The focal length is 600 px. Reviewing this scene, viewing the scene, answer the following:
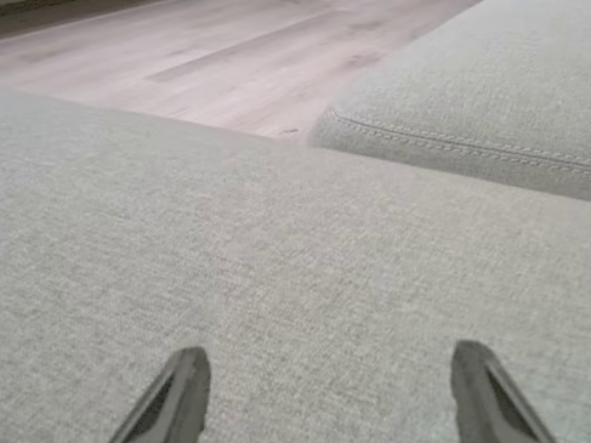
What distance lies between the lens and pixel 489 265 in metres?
0.182

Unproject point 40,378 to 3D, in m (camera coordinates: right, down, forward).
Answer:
(-0.059, 0.036, 0.136)

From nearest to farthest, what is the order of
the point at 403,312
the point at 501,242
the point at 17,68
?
the point at 403,312
the point at 501,242
the point at 17,68

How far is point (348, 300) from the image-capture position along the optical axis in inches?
6.36

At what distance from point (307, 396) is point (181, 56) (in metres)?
2.018

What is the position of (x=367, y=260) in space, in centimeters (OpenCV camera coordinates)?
(2.2, 1.2, 18.3)

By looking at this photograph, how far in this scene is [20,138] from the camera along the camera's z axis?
11.68 inches

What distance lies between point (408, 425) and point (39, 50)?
2.266 meters

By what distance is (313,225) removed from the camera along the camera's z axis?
0.680 feet

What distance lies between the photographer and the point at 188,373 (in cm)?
9.9

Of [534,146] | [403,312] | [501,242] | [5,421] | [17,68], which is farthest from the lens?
[17,68]

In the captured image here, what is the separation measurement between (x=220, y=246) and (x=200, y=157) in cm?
9.4

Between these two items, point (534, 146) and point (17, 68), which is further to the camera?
point (17, 68)

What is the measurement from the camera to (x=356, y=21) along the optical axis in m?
2.510

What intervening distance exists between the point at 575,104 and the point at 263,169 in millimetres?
266

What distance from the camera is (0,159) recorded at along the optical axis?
26.8 cm

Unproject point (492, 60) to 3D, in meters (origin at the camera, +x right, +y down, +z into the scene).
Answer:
(0.157, -0.127, 0.496)

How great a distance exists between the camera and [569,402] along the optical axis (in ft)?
0.410

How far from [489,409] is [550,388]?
5.3 centimetres

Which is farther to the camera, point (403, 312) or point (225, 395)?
point (403, 312)

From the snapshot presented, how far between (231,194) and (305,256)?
2.35 inches

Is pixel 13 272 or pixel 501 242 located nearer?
pixel 13 272

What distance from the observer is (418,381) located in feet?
0.430
